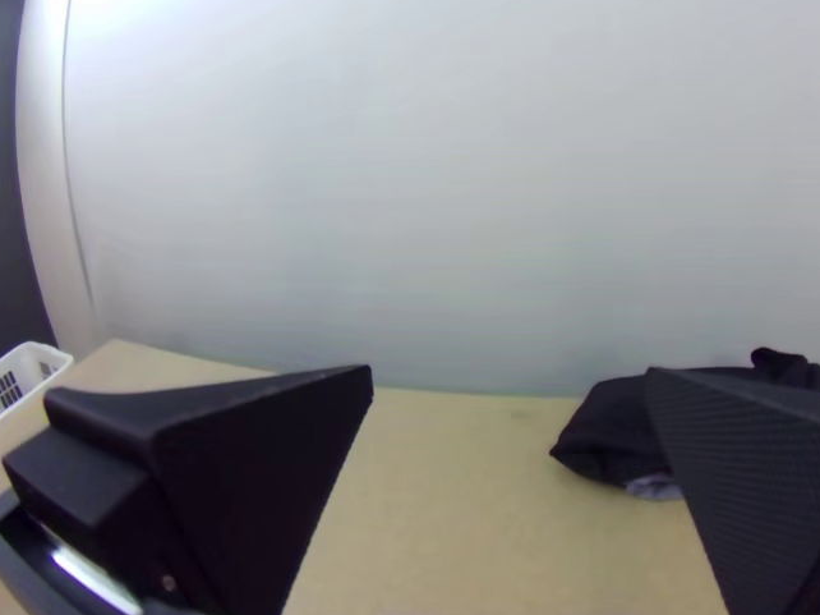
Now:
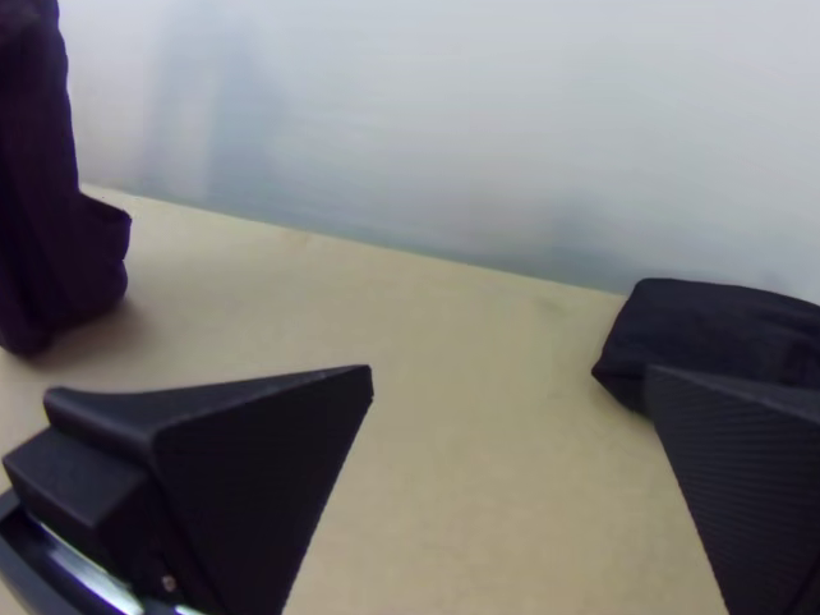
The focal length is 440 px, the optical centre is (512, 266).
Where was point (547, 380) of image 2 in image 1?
[520, 467]
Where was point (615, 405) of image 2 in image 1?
[577, 479]
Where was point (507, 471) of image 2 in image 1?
[491, 532]
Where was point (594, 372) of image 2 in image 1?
[552, 453]
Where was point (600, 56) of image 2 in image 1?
[534, 210]
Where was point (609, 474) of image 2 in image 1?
[574, 528]
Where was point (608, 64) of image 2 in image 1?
[541, 215]
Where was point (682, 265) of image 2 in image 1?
[641, 366]
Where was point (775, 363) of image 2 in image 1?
hidden
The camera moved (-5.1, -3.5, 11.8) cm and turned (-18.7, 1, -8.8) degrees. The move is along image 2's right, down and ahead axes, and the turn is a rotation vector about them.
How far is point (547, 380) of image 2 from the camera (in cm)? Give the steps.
In image 1: (520, 467)
Lens distortion: too large to triangulate
Depth by eye: about 37.0 cm
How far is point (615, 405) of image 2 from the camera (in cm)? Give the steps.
In image 1: (577, 479)
Lens distortion: too large to triangulate
Depth by eye: about 35.6 cm
